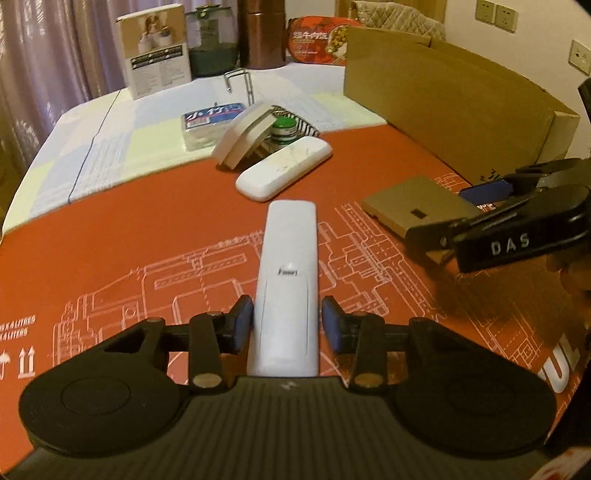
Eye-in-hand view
Of point (389, 269) and point (280, 74), the camera is closer to point (389, 269).
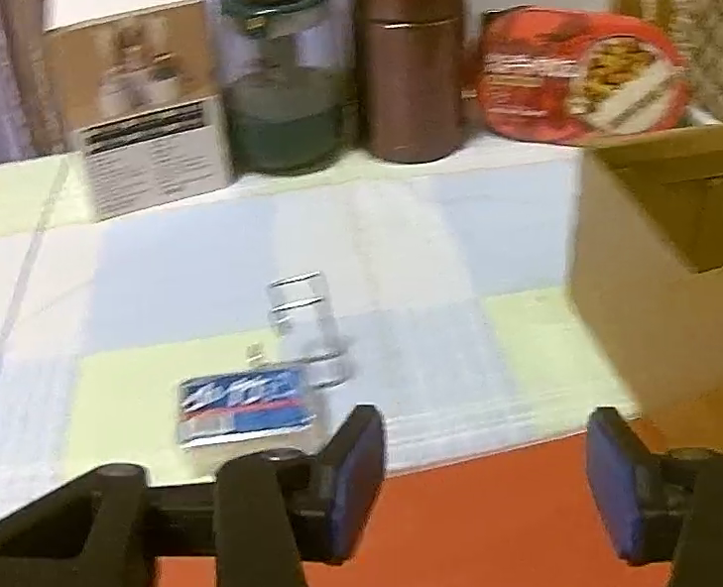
Of point (195, 445) and point (15, 333), the camera is closer to point (195, 445).
